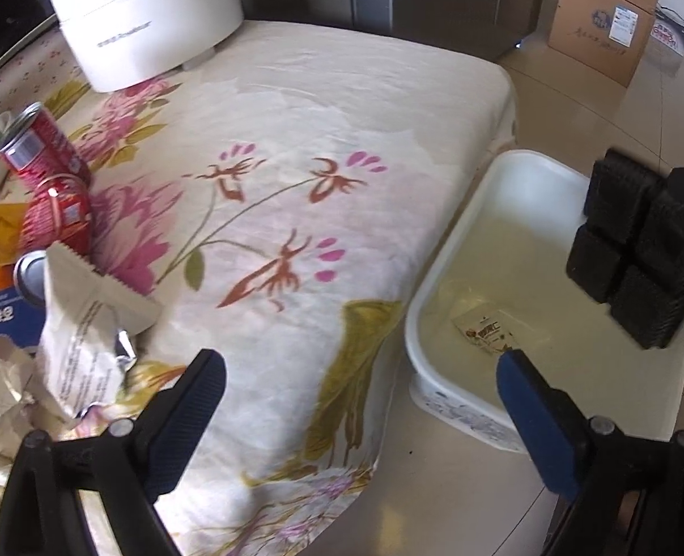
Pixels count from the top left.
What's the depth to the point at <555, 365> in centimeters? Number only. 38.2
Which is nearest the camera out of the point at <202, 149> and the point at <591, 303>? point at <202, 149>
In this image, is the point at <68, 271> over 28 centimeters away from the camera? Yes or no? no
So how far away from us is the point at <531, 497> in this picture in centimeters? Number only. 34.5
